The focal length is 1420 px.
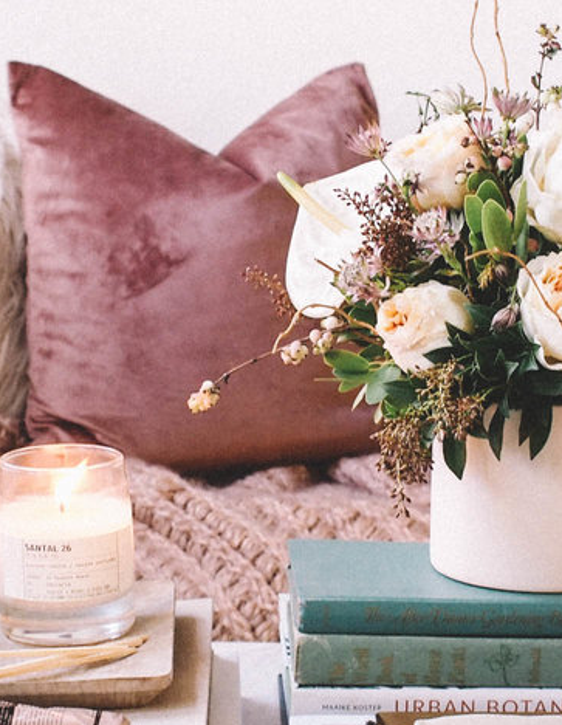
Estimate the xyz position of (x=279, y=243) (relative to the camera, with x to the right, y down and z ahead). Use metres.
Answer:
(0.00, -0.15, 1.74)

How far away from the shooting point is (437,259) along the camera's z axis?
2.70 ft

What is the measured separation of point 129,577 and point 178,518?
0.67 meters

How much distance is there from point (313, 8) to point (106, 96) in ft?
1.33

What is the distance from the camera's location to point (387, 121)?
227 centimetres

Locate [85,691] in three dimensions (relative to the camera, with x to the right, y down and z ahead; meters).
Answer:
(-0.11, 0.18, 0.78)

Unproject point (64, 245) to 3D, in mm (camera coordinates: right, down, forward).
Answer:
(-266, -144, 1751)

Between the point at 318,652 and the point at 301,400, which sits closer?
the point at 318,652

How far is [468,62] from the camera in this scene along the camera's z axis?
2283 millimetres

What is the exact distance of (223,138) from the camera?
7.52ft

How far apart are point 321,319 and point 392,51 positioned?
4.90 feet

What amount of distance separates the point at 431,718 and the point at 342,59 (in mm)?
1654

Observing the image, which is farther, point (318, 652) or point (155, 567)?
point (155, 567)

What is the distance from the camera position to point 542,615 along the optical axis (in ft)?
2.68

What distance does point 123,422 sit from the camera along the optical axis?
67.1 inches

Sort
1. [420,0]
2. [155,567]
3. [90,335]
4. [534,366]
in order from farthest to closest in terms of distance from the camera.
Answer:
[420,0]
[90,335]
[155,567]
[534,366]

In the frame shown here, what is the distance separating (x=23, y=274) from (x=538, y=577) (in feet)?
3.78

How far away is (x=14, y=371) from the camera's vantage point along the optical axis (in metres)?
1.82

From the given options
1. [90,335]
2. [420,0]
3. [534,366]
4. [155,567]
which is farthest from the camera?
[420,0]

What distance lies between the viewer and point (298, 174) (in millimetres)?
1831

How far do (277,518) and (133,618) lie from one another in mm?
677

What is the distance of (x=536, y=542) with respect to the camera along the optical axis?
2.75ft
